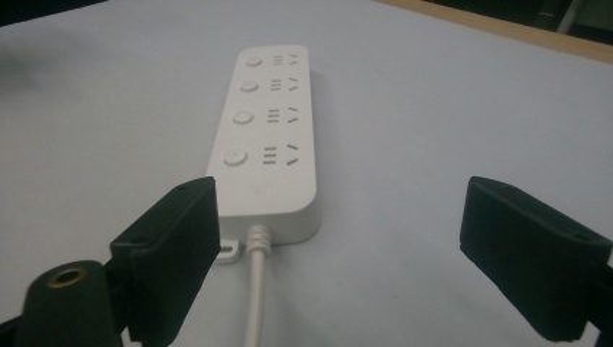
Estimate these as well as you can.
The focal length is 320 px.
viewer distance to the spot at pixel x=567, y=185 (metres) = 0.217
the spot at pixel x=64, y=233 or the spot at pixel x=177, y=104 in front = spot at pixel x=64, y=233
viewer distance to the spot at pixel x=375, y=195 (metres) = 0.216
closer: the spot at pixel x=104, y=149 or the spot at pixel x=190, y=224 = spot at pixel x=190, y=224
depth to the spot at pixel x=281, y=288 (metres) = 0.173
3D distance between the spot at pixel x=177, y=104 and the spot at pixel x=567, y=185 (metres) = 0.327
